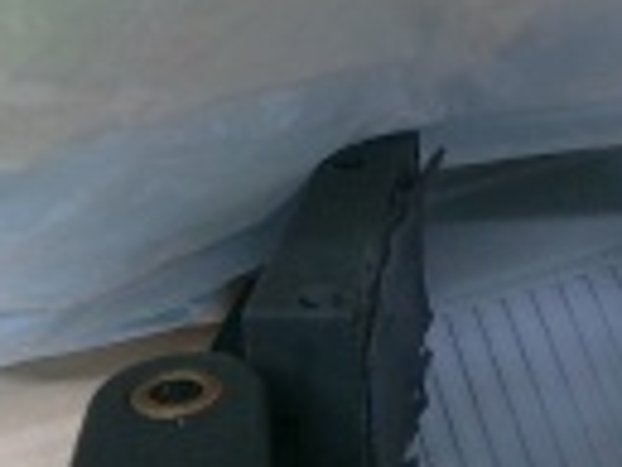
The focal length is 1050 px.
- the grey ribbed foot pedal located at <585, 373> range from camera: 10.4 cm
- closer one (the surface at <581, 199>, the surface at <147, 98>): The surface at <147, 98>
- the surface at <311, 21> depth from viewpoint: 8.8 cm
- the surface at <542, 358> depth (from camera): 10.5 cm
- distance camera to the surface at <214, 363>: 7.4 cm
